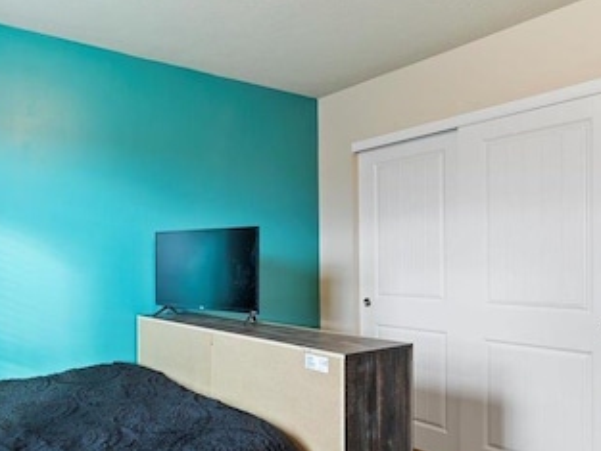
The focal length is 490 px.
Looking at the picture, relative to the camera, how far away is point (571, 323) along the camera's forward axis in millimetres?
2722

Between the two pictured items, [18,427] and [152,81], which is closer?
[18,427]

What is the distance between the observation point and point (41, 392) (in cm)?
203

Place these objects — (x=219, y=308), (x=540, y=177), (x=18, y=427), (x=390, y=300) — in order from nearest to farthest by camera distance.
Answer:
(x=18, y=427), (x=219, y=308), (x=540, y=177), (x=390, y=300)

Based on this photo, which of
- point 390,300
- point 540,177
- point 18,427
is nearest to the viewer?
point 18,427

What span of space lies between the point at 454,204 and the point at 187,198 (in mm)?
1606

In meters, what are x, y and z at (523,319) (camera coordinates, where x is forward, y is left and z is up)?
(2.87, -1.12, -0.51)

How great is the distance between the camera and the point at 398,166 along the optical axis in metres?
3.49

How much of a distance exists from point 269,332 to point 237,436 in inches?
21.5

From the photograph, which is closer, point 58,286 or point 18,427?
point 18,427

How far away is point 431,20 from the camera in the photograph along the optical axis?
2.79 meters

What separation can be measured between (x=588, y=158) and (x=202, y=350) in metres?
2.06

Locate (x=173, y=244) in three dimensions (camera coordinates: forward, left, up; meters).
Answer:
(2.61, 0.71, -0.11)

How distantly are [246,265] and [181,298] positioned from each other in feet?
1.69

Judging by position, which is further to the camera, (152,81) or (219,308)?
(152,81)

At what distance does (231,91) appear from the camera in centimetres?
338

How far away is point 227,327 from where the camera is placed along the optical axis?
2.24 m

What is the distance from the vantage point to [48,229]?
7.91 feet

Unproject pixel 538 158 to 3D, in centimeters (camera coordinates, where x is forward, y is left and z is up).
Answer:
(288, -116, 33)

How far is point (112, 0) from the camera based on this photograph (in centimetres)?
224

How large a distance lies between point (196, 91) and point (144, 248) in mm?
1103

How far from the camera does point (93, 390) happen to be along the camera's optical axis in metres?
2.11

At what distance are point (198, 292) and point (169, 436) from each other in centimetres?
96
